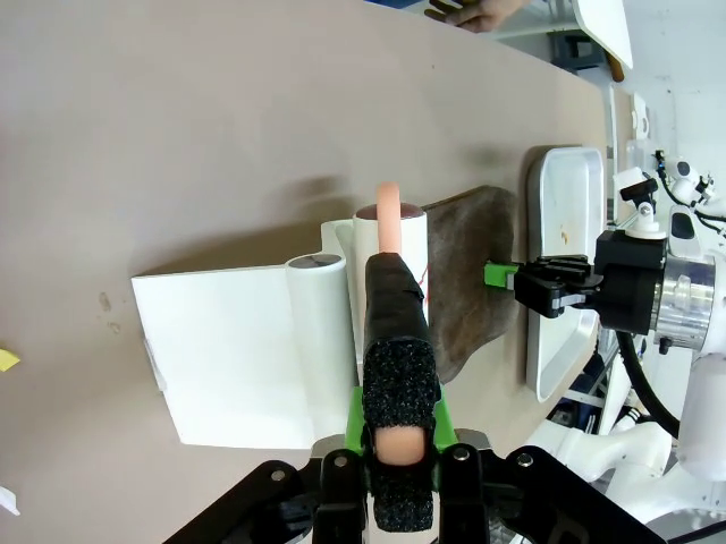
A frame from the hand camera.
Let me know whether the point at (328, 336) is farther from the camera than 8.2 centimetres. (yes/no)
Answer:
Yes
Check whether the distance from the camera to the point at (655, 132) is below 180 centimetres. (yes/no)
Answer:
No
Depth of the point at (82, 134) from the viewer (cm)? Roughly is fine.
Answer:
It's roughly 16 centimetres from the lens.
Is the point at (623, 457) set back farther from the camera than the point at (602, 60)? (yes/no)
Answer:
No
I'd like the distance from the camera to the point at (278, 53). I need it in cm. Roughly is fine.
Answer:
That's 22 centimetres.
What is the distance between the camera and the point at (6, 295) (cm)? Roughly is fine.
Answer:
It's roughly 14 centimetres from the lens.
